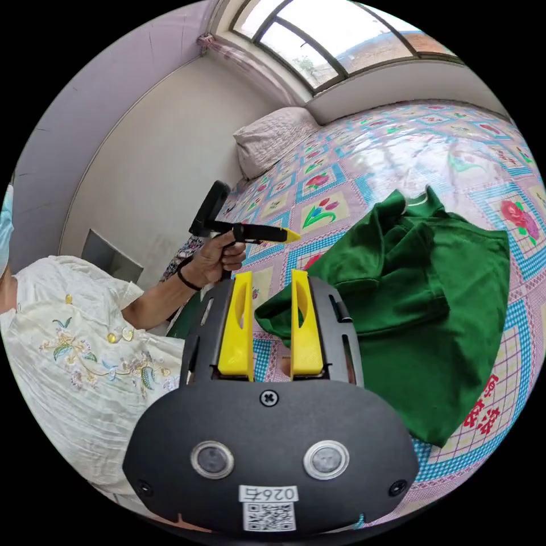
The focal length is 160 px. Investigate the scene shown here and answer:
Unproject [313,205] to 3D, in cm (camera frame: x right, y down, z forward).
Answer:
(15.2, -27.1, 56.4)

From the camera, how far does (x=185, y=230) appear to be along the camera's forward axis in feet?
7.22

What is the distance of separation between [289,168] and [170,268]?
233.7 centimetres

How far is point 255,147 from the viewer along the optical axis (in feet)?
4.90

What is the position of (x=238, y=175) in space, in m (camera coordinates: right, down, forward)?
(-0.535, -1.493, 2.065)

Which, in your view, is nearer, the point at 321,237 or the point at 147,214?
the point at 321,237

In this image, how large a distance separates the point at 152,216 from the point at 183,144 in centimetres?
111.2

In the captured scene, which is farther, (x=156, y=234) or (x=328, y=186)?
(x=156, y=234)

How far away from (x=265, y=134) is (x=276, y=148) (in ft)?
0.69

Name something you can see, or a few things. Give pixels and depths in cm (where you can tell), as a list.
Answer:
- window (342, 34)
- bedspread (398, 147)
- shirt (426, 307)
- pillow (273, 137): 144.7 cm

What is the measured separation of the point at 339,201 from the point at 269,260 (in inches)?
12.47

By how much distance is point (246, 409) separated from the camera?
0.136ft

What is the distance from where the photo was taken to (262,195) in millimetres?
1148

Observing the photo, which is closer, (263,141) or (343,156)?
(343,156)

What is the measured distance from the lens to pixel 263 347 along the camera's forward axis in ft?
1.23

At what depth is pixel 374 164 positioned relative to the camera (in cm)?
44.8

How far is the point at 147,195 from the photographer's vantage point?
1.64 meters

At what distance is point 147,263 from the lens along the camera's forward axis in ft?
7.13
